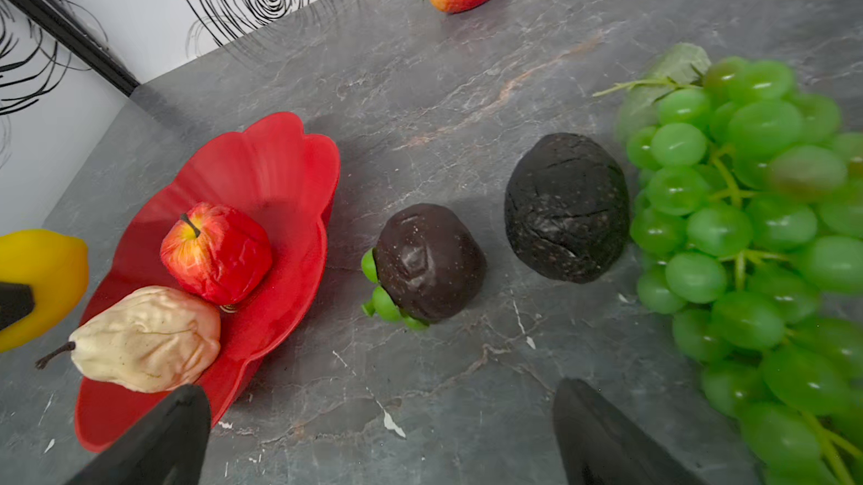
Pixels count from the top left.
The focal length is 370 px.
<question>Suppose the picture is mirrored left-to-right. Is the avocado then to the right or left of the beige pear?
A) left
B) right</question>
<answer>A)</answer>
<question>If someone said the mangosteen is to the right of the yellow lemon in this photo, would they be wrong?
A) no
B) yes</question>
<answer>A)</answer>
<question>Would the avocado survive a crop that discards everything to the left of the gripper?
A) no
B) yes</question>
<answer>B)</answer>
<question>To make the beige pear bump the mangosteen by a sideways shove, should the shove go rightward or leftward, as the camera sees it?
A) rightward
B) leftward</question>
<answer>A)</answer>
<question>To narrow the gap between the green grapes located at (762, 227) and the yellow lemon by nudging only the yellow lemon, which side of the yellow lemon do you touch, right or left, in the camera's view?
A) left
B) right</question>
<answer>A)</answer>
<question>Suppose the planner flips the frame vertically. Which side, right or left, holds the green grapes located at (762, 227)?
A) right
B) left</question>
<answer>A)</answer>
